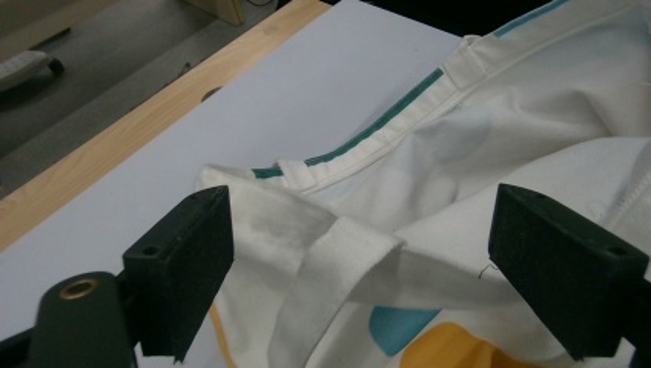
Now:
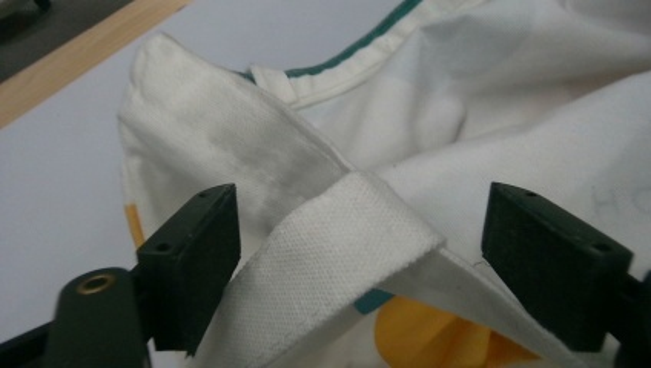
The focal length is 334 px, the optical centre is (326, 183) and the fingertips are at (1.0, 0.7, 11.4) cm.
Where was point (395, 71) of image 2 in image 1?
[396, 165]
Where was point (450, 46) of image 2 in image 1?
[436, 141]
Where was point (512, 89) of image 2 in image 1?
[489, 167]
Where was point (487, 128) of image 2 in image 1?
[476, 189]
